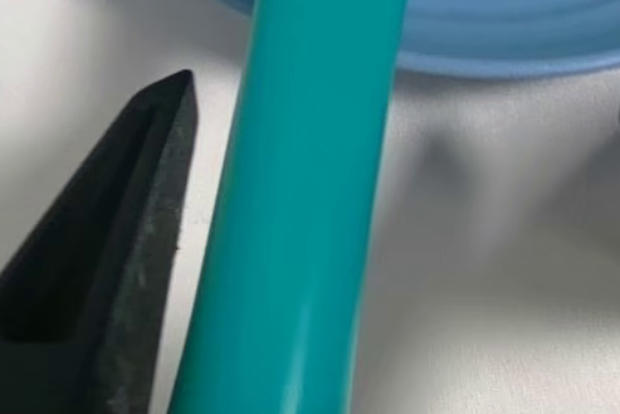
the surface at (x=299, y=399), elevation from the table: 8.1 centimeters
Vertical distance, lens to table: 16.7 centimeters
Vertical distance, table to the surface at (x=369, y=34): 7.5 centimeters
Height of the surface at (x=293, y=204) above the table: 7.8 centimeters
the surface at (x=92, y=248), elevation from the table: 7.5 centimeters
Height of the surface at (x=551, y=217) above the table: 0.0 centimeters
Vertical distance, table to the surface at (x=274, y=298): 8.0 centimeters
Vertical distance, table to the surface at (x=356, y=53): 7.5 centimeters
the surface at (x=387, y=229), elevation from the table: 0.0 centimeters
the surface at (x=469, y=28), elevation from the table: 1.8 centimeters
